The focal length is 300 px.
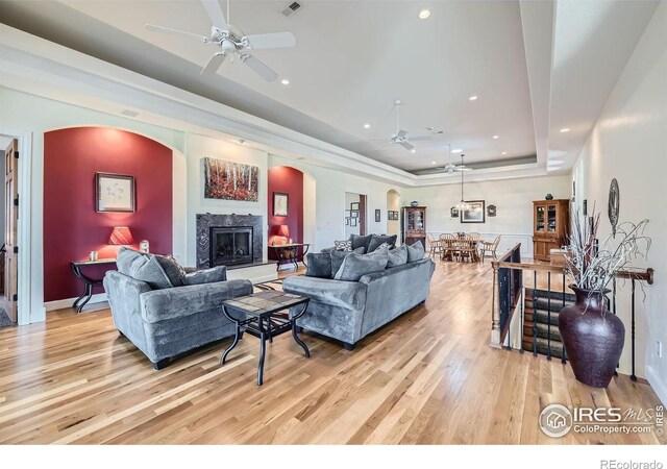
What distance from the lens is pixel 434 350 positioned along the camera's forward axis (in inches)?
117

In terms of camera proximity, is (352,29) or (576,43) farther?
(352,29)

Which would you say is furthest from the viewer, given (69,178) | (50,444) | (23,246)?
(69,178)

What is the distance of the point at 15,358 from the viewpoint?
2.74 meters

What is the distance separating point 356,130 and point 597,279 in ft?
17.9

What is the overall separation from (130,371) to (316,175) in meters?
6.54

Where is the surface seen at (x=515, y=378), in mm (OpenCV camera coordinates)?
(1479, 1174, 2408)

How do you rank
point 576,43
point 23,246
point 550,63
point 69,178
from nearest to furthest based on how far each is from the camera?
point 576,43, point 550,63, point 23,246, point 69,178

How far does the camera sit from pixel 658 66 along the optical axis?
2.15m

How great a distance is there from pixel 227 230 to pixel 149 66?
3032 mm

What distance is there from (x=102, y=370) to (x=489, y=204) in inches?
471

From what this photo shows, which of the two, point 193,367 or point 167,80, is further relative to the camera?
point 167,80

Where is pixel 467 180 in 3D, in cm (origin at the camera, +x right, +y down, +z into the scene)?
(503, -202, 1112)

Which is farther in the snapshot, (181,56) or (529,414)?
(181,56)

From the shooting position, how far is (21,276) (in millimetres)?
3643

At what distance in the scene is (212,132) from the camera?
5.34 metres

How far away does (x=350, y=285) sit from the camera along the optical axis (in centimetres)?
292

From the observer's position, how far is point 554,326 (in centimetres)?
496

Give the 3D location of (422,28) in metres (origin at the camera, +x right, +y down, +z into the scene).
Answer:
(0.96, -2.22, 3.19)

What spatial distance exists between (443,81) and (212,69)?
127 inches

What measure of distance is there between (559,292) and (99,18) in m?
7.62

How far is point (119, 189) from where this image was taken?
4.83 meters

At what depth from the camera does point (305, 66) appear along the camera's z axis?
3906 millimetres
